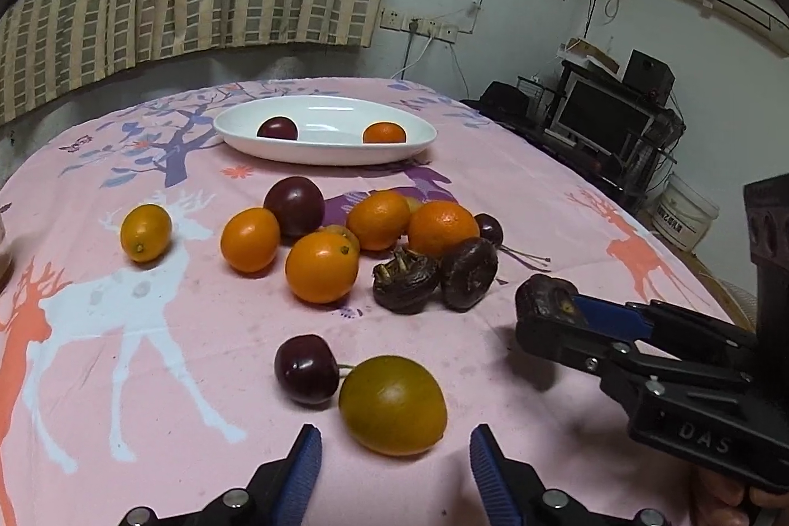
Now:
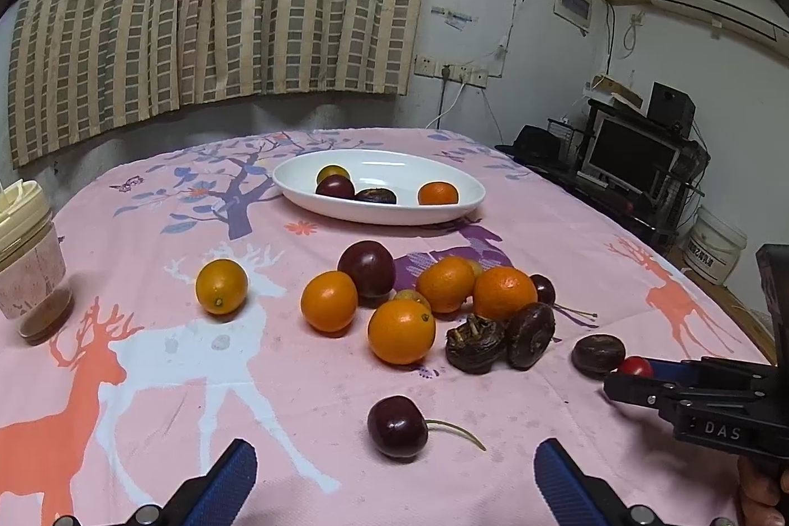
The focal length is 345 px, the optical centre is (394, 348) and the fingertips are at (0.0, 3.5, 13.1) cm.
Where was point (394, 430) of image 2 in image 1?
[299, 371]
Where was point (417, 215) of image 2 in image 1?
[358, 154]
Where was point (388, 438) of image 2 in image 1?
[295, 380]
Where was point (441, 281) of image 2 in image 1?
[370, 214]
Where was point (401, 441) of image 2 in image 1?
[311, 386]
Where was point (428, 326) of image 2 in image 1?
[349, 260]
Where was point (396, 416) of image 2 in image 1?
[302, 355]
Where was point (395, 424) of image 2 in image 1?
[301, 365]
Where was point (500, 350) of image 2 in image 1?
[432, 288]
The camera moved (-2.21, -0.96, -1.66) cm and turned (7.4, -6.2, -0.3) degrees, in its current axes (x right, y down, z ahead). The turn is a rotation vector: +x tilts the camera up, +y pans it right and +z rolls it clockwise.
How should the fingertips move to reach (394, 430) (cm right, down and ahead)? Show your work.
Same point in image 1: (299, 371)
Lens distortion: small
Corrected for the turn = (299, 371) rotated by (-7.4, 6.2, 0.3) degrees = (337, 415)
Disparity in x = 337 - 394 = -57 px
Pixels from centre = 337 - 394 = -57 px
Depth = (focal length * move right - pixels from centre * move ahead) / disparity = (345 * (-2.21) - (-57) * (-1.66)) / (-57) = (-762.45 - 94.62) / (-57) = -857.07 / (-57) = 15.0 cm
Right of the camera = (x - centre x) * depth / focal length = (394 - 394) * 15.0 / 345 = 0.0 cm
Down from the camera = (y - centre y) * depth / focal length = (430 - 348) * 15.0 / 345 = 3.6 cm
From the fingertips = (right, down, depth) - fingertips = (0.0, 3.6, 15.0) - (0.0, 3.5, 13.1) = (0.0, 0.1, 1.9) cm
Would closing now pinch that exact spot? no
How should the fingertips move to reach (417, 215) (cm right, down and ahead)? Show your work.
Same point in image 1: (358, 154)
Lens distortion: too large to triangulate
Depth by eye ≈ 30.0 cm
Right of the camera ≈ 2.1 cm
Down from the camera ≈ -12.2 cm
From the fingertips = (right, down, depth) - fingertips = (2.1, -12.2, 30.0) - (0.0, 3.5, 13.1) = (2.1, -15.7, 16.9) cm
Would closing now pinch that exact spot? no
